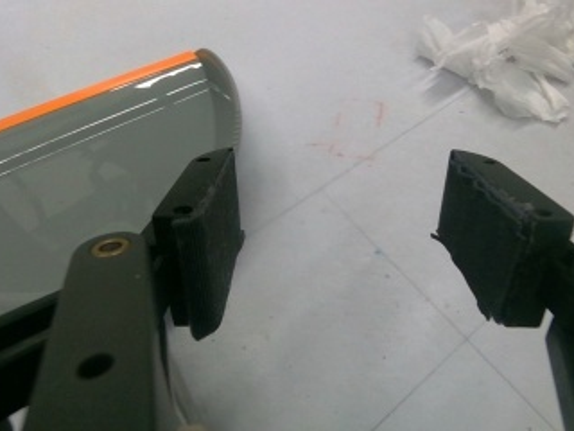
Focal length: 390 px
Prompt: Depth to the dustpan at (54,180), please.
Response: Approx. 20.7 centimeters

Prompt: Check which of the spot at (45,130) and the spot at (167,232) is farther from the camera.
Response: The spot at (45,130)

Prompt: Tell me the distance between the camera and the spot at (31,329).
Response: Approx. 7.3 centimeters

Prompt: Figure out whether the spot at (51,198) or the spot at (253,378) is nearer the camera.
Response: The spot at (253,378)

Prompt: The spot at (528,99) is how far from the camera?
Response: Approx. 20.8 centimeters

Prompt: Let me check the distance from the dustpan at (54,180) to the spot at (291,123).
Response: Approx. 12.5 centimeters

